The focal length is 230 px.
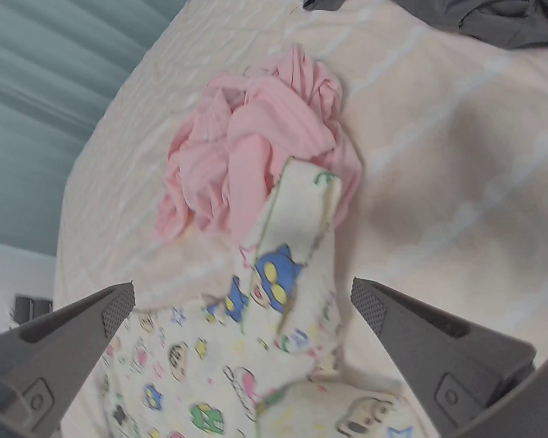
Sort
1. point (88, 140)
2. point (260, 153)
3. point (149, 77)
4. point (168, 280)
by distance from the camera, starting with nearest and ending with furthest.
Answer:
1. point (260, 153)
2. point (168, 280)
3. point (149, 77)
4. point (88, 140)

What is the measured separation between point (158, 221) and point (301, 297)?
25.5 centimetres

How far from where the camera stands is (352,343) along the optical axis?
17.1cm

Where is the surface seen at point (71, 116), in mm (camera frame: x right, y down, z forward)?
(-1119, -526, 907)

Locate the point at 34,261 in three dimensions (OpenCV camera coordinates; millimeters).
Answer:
(-2249, 548, 1555)

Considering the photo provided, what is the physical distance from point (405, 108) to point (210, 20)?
528mm

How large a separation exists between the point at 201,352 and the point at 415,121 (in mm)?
308

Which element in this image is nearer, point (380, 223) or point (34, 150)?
point (380, 223)

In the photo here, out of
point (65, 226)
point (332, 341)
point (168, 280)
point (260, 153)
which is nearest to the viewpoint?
point (332, 341)

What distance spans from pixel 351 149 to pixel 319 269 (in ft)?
0.322

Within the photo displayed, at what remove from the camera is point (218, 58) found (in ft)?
1.166

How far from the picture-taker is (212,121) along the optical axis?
17.0cm

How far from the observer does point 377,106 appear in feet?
0.625

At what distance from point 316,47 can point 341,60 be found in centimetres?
4.6

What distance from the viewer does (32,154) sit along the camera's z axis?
0.922 metres

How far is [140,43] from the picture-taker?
812mm

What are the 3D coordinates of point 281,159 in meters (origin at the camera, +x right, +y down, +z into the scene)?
(0.006, -0.042, 0.163)

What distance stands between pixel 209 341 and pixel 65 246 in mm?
905

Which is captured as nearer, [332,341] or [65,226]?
[332,341]

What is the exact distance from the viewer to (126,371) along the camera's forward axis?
1.041 feet

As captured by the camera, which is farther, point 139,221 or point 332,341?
point 139,221

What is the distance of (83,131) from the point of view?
1.013 m

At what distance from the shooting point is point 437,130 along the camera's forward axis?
0.160m
